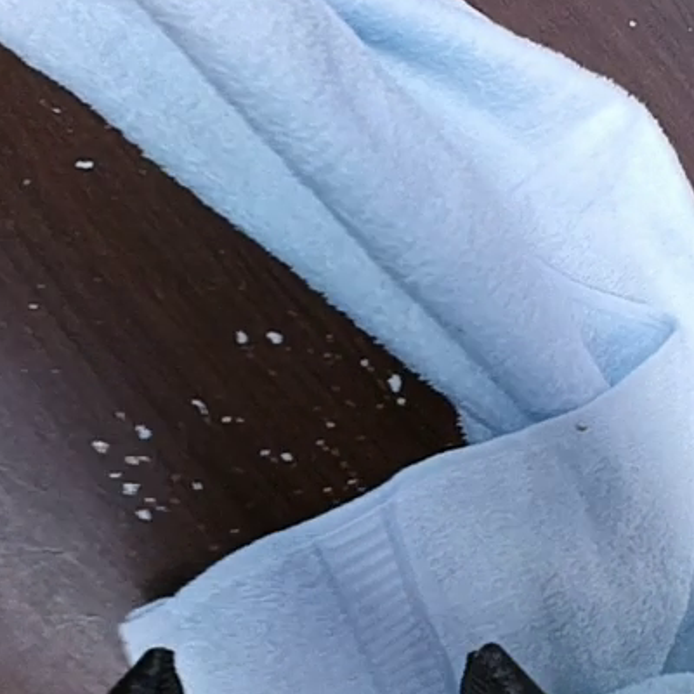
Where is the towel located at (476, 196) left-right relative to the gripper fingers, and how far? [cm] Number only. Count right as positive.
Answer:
+4.1
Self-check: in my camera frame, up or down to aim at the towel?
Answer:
up
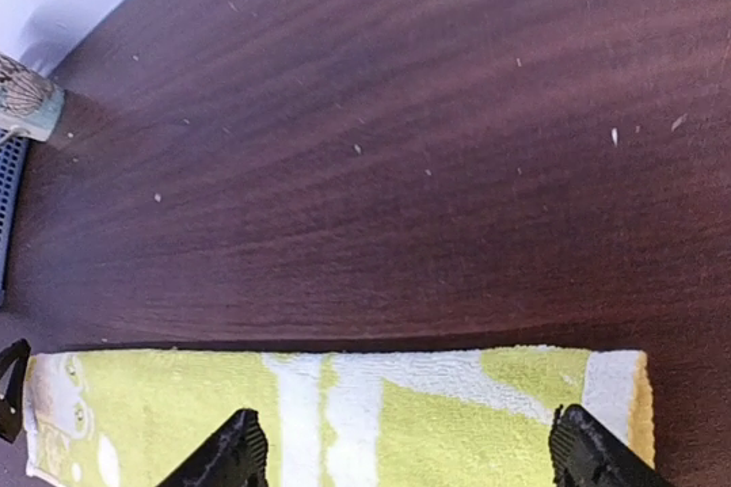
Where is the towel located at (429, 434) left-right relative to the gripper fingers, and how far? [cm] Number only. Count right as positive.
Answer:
+0.8
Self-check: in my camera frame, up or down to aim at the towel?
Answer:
down
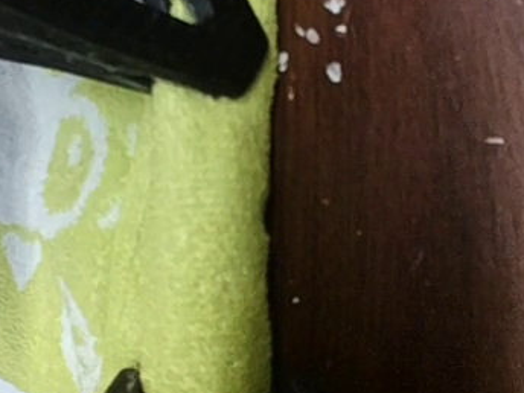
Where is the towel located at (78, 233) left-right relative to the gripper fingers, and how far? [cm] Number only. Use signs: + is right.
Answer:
-3.5
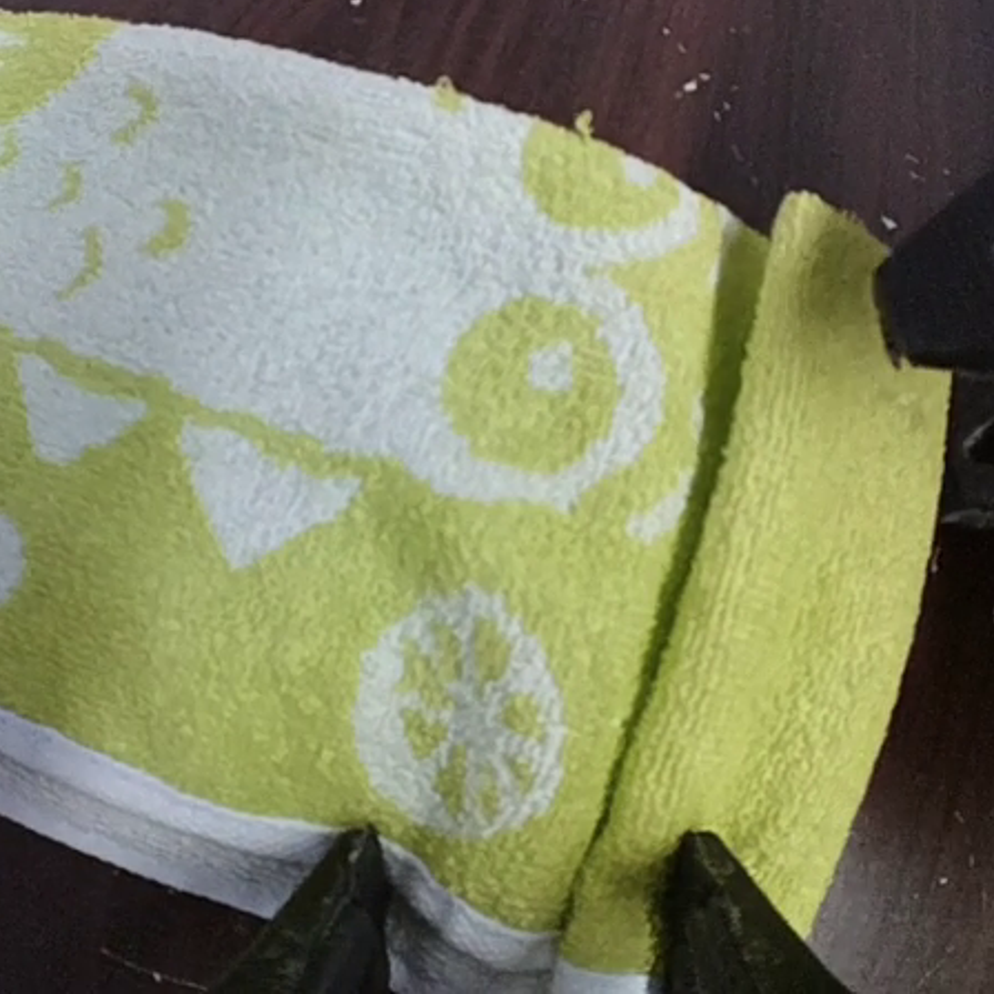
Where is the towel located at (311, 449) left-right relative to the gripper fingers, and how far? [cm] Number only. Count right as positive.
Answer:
-2.9
